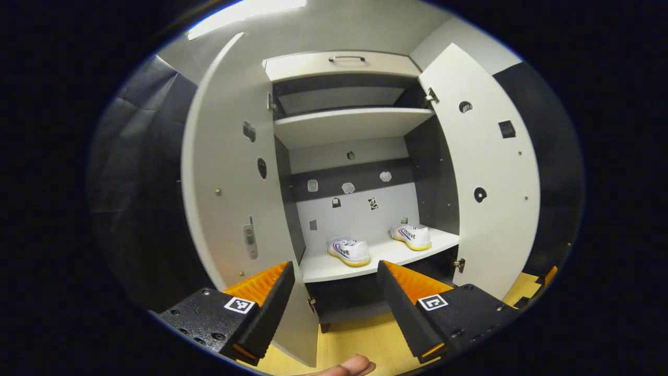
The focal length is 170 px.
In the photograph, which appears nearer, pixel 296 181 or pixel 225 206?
pixel 225 206

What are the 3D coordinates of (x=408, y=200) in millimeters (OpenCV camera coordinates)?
(306, 44, 629)

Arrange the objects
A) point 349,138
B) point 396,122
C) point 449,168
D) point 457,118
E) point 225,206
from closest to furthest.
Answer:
point 225,206 < point 457,118 < point 449,168 < point 396,122 < point 349,138

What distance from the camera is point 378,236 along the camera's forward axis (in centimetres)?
61.4

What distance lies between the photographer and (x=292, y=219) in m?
0.490

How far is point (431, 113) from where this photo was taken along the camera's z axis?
376mm

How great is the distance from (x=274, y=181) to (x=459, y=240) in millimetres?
520

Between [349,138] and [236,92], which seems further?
[349,138]

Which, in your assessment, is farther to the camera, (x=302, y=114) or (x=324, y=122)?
(x=302, y=114)

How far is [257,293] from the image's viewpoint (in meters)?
0.083

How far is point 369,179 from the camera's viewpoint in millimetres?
626

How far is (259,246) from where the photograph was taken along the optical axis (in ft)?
0.660

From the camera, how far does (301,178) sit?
0.617 metres

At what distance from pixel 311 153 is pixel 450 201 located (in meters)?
0.515

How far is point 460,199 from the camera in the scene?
353mm

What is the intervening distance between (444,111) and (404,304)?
1.571ft

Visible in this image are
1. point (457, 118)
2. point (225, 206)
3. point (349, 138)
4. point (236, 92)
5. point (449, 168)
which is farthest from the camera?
point (349, 138)

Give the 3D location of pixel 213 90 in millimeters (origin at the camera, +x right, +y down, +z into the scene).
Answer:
(-134, -127, 115)

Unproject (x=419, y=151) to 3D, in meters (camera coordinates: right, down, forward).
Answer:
(0.309, -0.161, 0.526)

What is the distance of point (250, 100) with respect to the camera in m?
0.224

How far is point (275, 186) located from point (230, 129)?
0.184 metres

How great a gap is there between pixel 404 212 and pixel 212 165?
2.167 ft

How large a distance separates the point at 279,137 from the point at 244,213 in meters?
0.347
